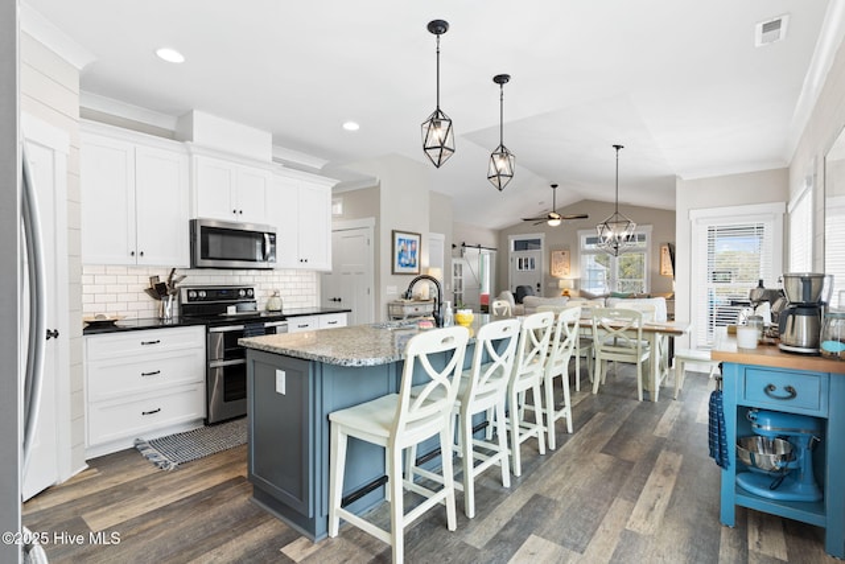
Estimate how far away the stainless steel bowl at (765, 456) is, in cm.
212.3
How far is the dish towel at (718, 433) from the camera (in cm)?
208.7
